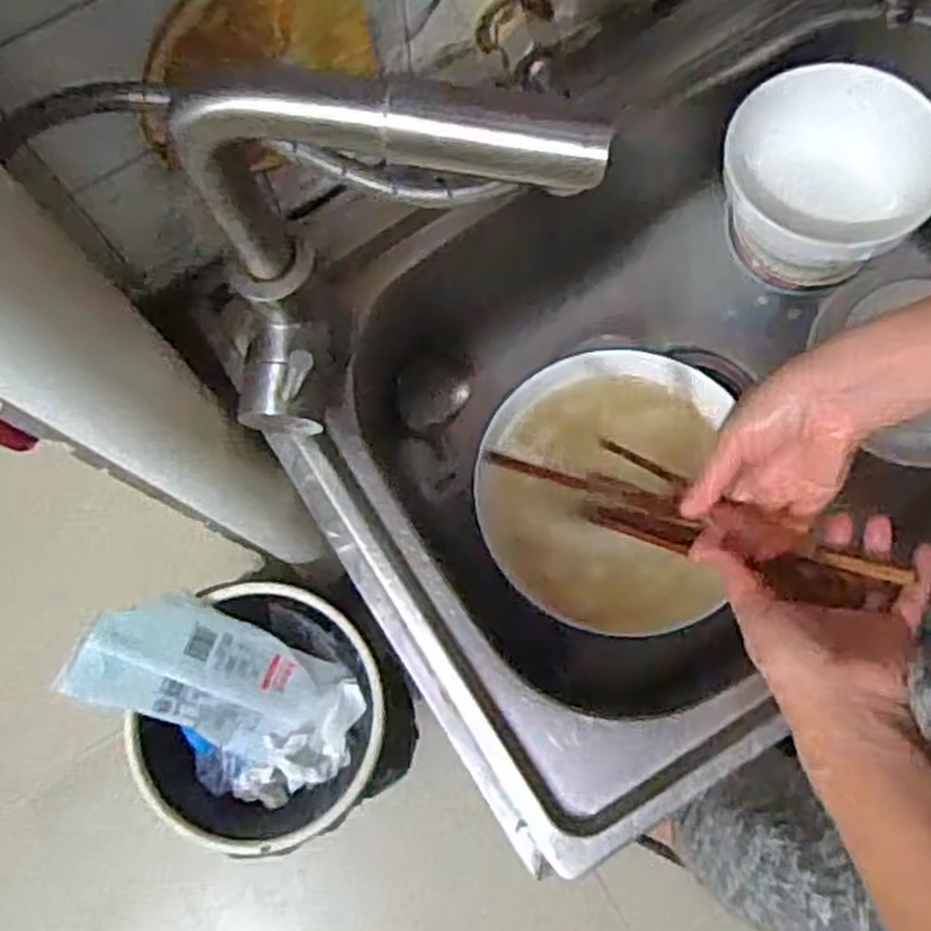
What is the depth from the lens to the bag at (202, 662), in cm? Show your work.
Edges: (85, 632), (349, 723)
True span across the line of sight ~ 29.4 cm
Apparent span = sqrt((349 - 85)**2 + (723 - 632)**2) = 279 px
Focal length ~ 880 px
Distance = focal length * true span / apparent span = 880 * 29.4 / 279 = 92.7 cm
